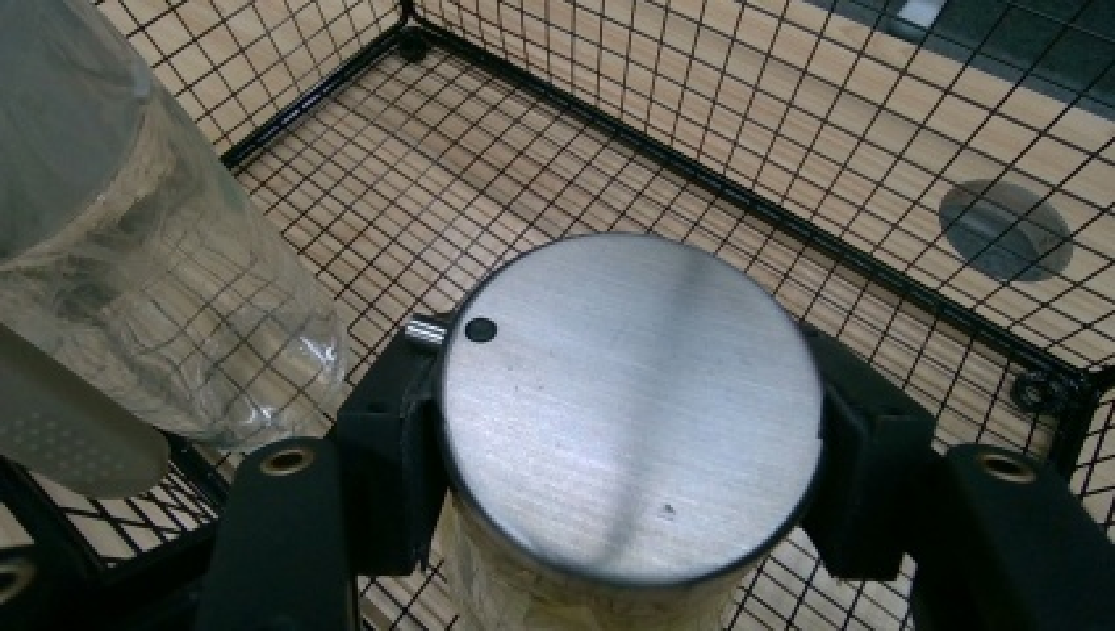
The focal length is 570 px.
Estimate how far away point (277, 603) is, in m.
0.045
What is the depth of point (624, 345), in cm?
7.4
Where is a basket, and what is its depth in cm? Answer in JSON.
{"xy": [524, 109], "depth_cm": 25.6}
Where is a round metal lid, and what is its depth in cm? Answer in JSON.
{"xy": [629, 395], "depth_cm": 7.0}
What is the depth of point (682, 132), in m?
0.247
